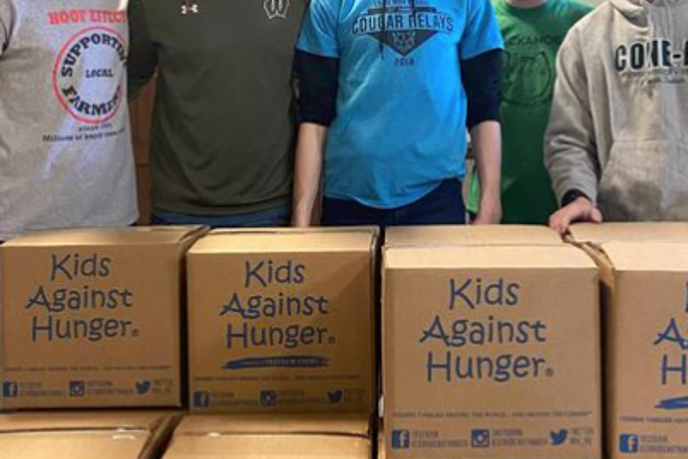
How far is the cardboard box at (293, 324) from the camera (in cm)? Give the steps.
Edge pixels: (186, 324), (375, 324)
Real span ≈ 30.4 cm
Span in the image = 375 − 186 = 189 px
Focal length ≈ 810 px
Depth = focal length × real span / span in the image = 810 × 30.4 / 189 = 130.3 cm
